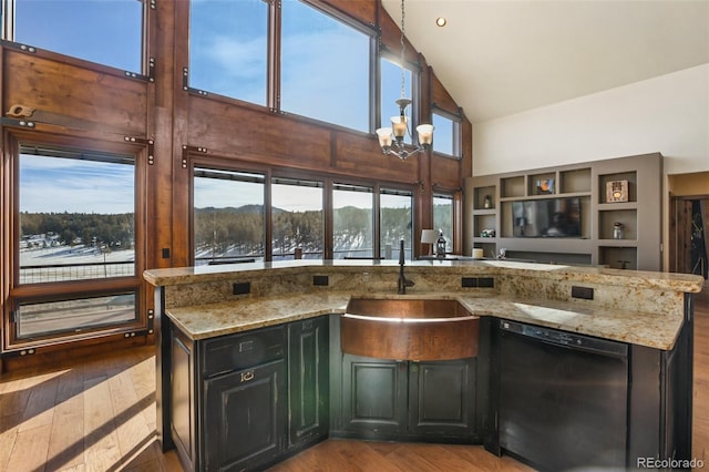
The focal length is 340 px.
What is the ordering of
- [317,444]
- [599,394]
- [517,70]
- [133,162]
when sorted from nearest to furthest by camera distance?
[599,394]
[317,444]
[133,162]
[517,70]

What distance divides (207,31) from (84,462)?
465cm

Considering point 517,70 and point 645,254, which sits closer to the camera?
point 645,254

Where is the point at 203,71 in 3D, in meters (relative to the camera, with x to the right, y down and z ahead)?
(-1.92, -2.09, 4.38)

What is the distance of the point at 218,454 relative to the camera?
65.9 inches

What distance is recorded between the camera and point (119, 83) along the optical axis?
3.76 meters

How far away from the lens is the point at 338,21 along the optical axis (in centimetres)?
589

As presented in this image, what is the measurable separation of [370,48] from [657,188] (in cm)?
533

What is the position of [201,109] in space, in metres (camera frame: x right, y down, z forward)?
(-1.92, -1.59, 4.31)

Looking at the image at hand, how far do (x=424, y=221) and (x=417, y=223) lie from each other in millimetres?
207

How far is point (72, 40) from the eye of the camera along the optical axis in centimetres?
356

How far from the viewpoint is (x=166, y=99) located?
13.2 feet

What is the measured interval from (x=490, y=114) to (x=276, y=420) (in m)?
7.88

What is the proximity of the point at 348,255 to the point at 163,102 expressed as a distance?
3.49 meters

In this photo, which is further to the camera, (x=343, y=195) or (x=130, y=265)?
(x=343, y=195)

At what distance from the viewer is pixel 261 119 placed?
487 cm

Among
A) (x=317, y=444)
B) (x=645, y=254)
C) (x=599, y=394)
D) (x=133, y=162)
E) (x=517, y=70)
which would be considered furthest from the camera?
(x=517, y=70)

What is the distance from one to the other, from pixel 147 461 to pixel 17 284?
2.65 meters

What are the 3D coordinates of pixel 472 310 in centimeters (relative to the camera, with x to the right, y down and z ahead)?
(69, 44, 200)

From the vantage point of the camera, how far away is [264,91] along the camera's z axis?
496 centimetres

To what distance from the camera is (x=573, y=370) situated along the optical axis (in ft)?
5.52

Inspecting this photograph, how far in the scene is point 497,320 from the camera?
1956 millimetres

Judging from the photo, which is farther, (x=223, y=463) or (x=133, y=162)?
(x=133, y=162)
